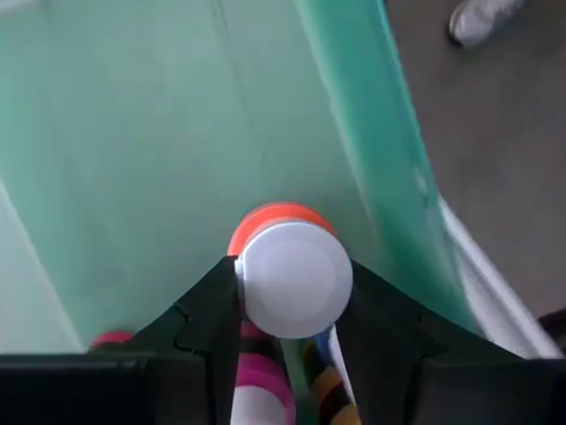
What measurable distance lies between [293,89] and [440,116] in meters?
0.782

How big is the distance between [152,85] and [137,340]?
0.505ft

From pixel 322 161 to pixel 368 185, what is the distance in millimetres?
27

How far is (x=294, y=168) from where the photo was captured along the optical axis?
7.89 inches

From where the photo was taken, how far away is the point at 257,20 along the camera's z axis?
0.613ft

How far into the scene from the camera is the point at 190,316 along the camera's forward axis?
7.0 centimetres

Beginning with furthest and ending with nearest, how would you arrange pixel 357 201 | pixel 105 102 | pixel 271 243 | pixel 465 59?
pixel 465 59 → pixel 357 201 → pixel 105 102 → pixel 271 243

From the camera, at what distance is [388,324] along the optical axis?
70 millimetres

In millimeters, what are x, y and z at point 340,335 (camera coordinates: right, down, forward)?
(14, 31, 96)

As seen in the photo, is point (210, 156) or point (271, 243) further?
point (210, 156)

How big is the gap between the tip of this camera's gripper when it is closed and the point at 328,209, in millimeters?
101

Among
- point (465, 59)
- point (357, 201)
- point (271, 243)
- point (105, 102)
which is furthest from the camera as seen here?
point (465, 59)

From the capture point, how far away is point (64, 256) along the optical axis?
19.1cm

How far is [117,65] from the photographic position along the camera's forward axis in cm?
18.1

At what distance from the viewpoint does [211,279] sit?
0.292 ft

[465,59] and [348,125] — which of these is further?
[465,59]

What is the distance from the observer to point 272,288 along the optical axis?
89 millimetres

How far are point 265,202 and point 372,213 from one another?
0.056 metres

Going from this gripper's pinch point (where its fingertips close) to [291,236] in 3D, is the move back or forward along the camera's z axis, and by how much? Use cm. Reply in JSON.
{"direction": "back", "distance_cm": 2.0}

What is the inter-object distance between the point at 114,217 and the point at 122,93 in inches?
2.47

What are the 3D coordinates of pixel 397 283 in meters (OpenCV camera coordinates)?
(0.061, 0.038, 0.210)

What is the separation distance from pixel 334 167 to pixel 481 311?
94 millimetres

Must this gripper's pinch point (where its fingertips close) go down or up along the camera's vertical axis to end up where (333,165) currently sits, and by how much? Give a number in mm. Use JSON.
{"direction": "up", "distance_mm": 44}

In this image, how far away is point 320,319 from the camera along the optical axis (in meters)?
0.089

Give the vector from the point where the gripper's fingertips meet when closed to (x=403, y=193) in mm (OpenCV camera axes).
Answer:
(52, -28, 62)

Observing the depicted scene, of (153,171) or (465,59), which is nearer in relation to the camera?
(153,171)

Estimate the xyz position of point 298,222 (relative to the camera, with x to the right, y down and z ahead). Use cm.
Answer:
(0.4, 0.2, 9.2)
